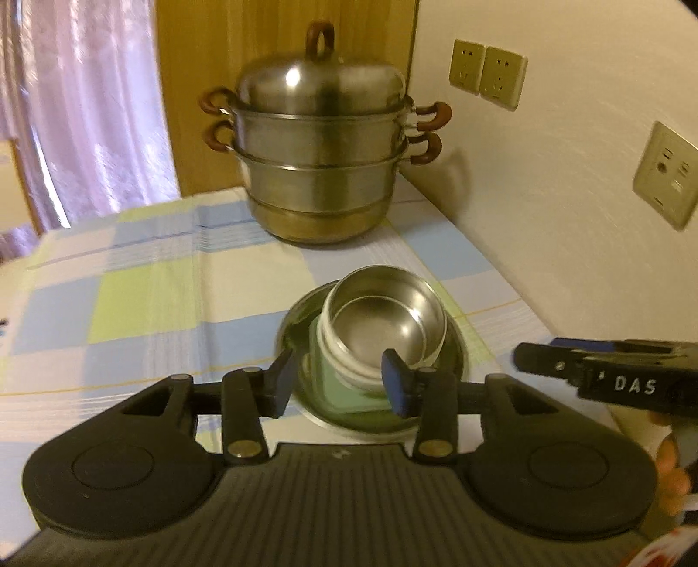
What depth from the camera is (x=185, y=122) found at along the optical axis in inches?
20.54

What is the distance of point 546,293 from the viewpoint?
42.0 centimetres

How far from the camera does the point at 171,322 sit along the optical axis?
0.395 m

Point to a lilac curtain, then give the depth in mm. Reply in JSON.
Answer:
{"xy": [87, 109], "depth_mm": 972}

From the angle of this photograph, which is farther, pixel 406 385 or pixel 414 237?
pixel 414 237

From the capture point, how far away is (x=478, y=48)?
15.95 inches

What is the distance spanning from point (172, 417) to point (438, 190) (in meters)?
0.655

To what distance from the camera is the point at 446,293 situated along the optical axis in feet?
1.512

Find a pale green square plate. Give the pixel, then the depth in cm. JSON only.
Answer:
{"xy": [345, 399], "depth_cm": 33.0}

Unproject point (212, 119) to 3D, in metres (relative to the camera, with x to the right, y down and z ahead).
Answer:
(-0.245, -0.300, 0.537)

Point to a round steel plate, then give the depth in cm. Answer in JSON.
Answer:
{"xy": [458, 349], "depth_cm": 34.8}

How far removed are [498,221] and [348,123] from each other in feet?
0.974

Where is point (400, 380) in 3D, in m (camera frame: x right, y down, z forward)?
(0.020, 0.035, 0.105)

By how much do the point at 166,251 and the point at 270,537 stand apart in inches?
21.60

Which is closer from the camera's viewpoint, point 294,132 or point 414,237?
point 294,132

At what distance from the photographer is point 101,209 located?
4.293 feet

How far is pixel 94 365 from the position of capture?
327 millimetres

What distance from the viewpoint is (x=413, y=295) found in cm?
33.4

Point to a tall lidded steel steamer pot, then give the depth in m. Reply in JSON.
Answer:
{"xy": [321, 175], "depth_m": 0.425}

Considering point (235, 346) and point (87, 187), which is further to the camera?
point (87, 187)

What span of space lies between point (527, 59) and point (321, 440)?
0.559m
